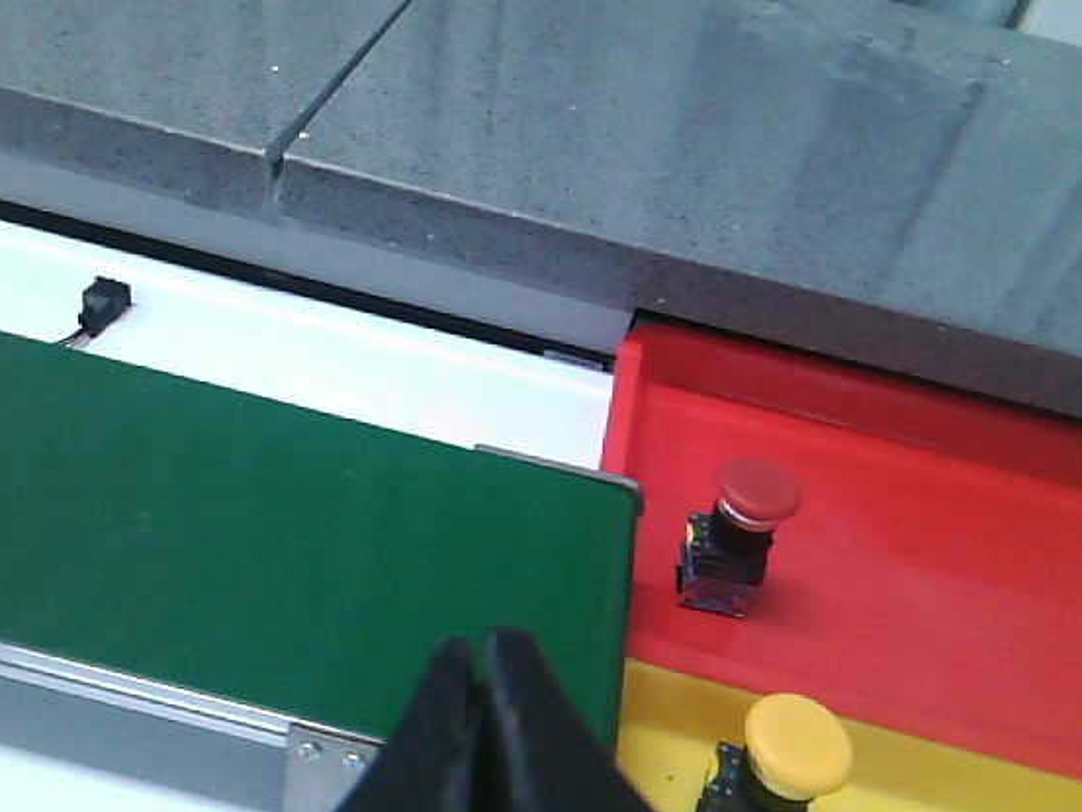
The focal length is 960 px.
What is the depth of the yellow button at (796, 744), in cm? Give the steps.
Physical span ≈ 3.6 cm
Endpoints: (752, 759), (845, 728)
Span in pixels = √((845 - 752)² + (759 - 728)²) = 98 px
Depth = focal length · physical span / span in pixels = 960 · 3.6 / 98 = 35.3 cm
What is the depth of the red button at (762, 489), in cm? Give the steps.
Physical span ≈ 3.6 cm
Endpoints: (721, 489), (799, 489)
Span in pixels = 799 - 721 = 78 px
Depth = focal length · physical span / span in pixels = 960 · 3.6 / 78 = 44.3 cm
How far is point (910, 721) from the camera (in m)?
0.41
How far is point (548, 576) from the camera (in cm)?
38.5
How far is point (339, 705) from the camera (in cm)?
32.6
